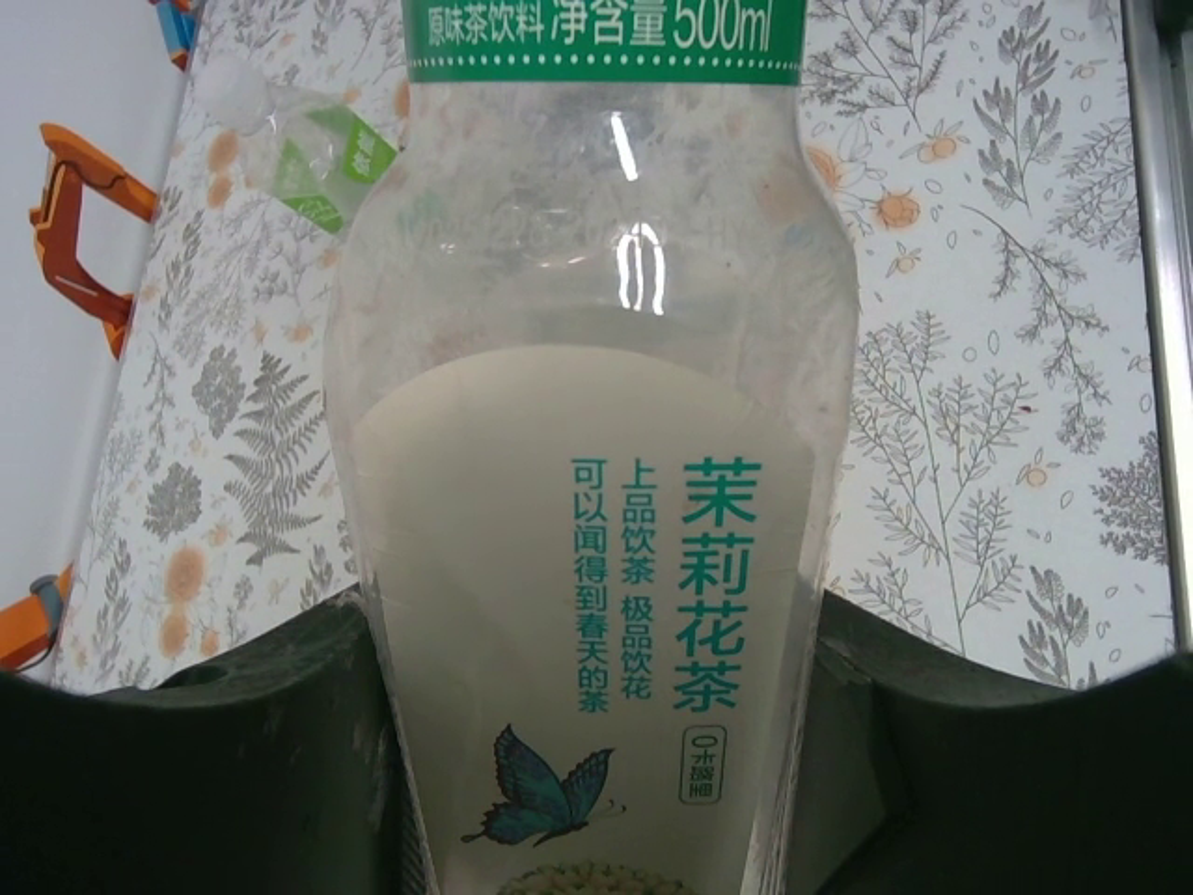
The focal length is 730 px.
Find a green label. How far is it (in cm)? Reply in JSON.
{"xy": [685, 41], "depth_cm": 6.1}
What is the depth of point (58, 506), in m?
0.606
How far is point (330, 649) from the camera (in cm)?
8.2
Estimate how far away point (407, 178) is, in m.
0.072
